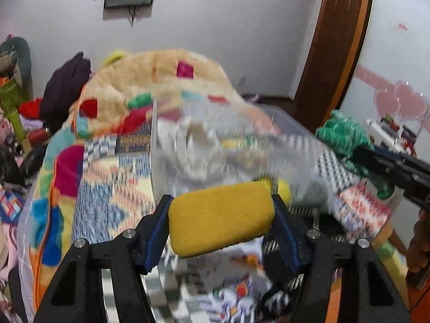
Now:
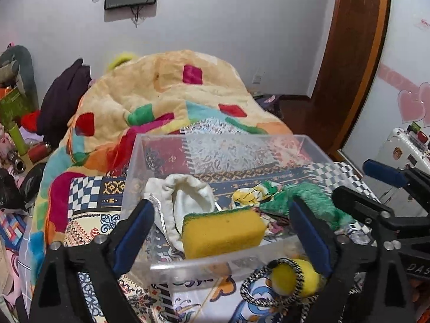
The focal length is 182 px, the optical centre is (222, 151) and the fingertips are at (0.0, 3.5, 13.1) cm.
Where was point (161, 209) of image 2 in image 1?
[177, 145]
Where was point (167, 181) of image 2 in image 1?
[183, 122]
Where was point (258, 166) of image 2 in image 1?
[240, 133]
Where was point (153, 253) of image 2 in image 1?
[170, 182]
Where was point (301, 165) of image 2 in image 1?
[275, 136]
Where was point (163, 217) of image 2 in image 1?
[179, 151]
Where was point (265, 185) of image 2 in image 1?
[245, 138]
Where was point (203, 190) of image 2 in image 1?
[210, 131]
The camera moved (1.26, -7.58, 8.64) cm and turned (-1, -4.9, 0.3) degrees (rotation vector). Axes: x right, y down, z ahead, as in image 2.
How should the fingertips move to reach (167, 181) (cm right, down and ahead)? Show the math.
In image 1: (183, 122)
Lens distortion: small
Corrected for the turn = (183, 122) rotated by (1, 4.9, -0.3) degrees = (199, 119)
Disparity in y = 119 - 181 = -62 px
Pixels from centre = 119 - 151 = -32 px
Depth = (focal length × move down - pixels from centre × move ahead) / disparity = (182 × (-7.58) - (-32) × 8.64) / (-62) = (-1379.56 - (-276.48)) / (-62) = -1103.08 / (-62) = 17.8 cm
Right of the camera ≈ -5.6 cm
Down from the camera ≈ 3.0 cm
From the fingertips = (right, down, depth) - fingertips = (-5.6, 3.0, 17.8) - (0.0, 3.5, 13.1) = (-5.6, -0.5, 4.7) cm
Between the fingers? no
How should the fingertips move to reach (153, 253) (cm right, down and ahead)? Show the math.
In image 1: (170, 182)
Lens distortion: too large to triangulate
Depth ≈ 16.0 cm
Right of the camera ≈ -7.2 cm
Down from the camera ≈ 10.8 cm
From the fingertips = (right, down, depth) - fingertips = (-7.2, 10.8, 16.0) - (0.0, 3.5, 13.1) = (-7.2, 7.3, 2.9) cm
Between the fingers? no
